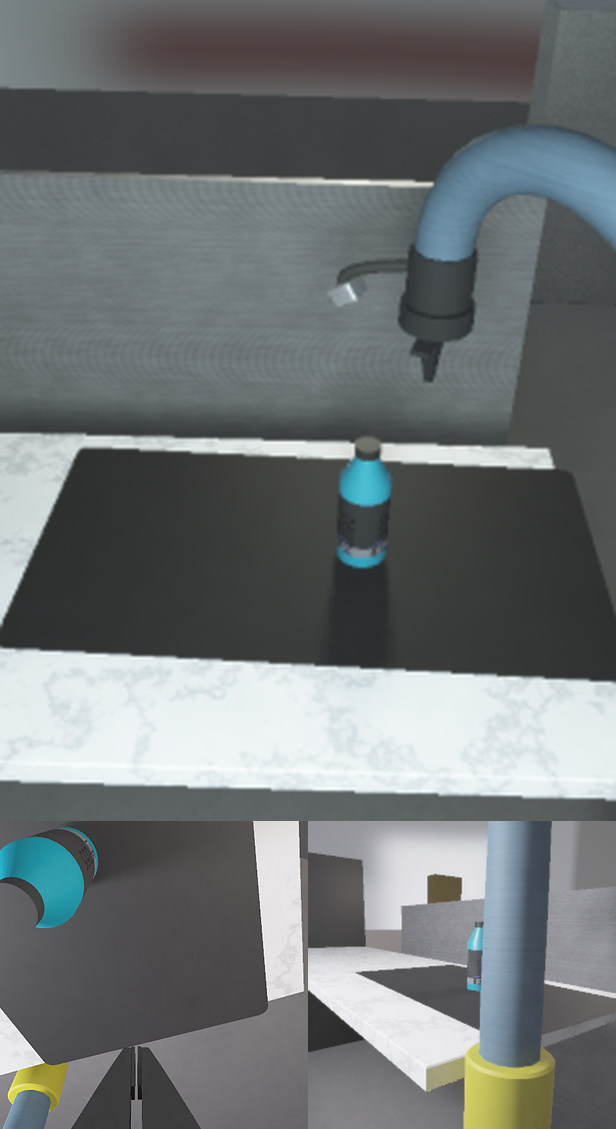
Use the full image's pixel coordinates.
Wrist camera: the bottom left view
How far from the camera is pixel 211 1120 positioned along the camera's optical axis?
1.79m

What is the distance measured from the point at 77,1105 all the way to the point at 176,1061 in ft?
2.34

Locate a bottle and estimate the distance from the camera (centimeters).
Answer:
(38, 881), 15.0 centimeters

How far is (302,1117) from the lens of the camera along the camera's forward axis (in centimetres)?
182.9

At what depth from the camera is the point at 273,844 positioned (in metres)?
0.28

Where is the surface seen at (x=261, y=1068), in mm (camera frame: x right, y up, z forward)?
(602, -524, 1514)

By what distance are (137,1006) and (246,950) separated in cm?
16.6

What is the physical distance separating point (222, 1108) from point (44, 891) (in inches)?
74.13

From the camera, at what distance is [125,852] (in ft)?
0.89

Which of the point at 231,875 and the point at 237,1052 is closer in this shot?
the point at 231,875

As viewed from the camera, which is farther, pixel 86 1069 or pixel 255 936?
pixel 86 1069

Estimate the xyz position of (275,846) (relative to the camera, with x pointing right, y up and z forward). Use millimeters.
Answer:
(125, 133, 278)

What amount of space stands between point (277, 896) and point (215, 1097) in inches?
63.17

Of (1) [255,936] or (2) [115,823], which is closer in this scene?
(2) [115,823]

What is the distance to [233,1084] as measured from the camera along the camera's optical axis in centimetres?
158.6

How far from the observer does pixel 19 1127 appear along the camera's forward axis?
15.25 inches

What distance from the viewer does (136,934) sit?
321 mm

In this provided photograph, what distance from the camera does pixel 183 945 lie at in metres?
0.33
